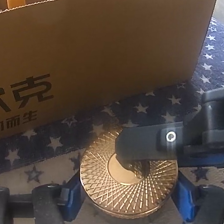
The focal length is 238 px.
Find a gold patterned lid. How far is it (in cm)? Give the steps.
Pixel: (128, 181)
Edge pixels: (83, 154), (165, 200)
Size in the image = √((165 - 83)² + (200 - 154)²) = 94 px
Physical size ≈ 5.2 cm
Depth = focal length × physical size / size in the image = 238 × 5.2 / 94 = 13.2 cm
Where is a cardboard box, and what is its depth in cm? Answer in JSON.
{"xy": [62, 35], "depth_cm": 15.6}
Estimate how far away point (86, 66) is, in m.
0.19
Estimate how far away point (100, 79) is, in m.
0.21
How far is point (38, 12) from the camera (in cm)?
13.3
